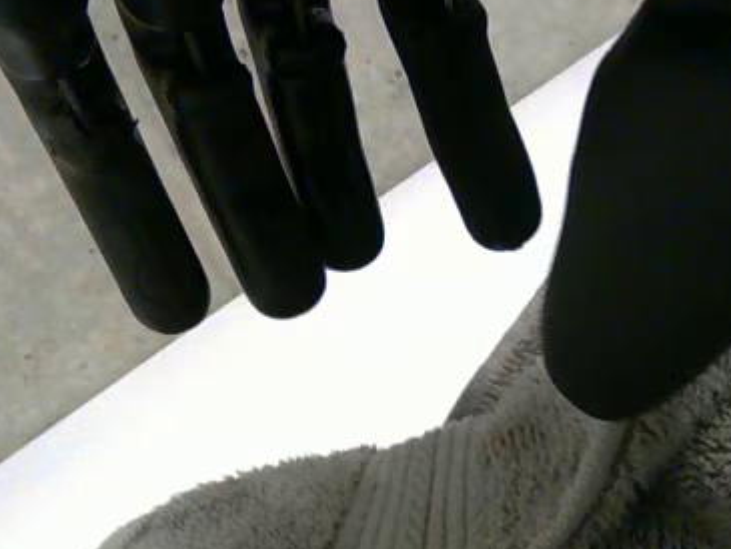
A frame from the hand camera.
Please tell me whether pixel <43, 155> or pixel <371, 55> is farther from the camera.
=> pixel <371, 55>
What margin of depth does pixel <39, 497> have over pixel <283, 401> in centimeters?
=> Estimated 6.7 cm.
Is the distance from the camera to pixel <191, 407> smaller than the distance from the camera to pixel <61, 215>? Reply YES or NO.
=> YES
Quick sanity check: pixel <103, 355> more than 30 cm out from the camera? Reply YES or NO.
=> YES
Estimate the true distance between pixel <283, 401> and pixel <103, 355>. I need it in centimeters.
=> The distance is about 26.7 cm.
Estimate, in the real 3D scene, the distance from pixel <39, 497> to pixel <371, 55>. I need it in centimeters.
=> roughly 42.9 cm
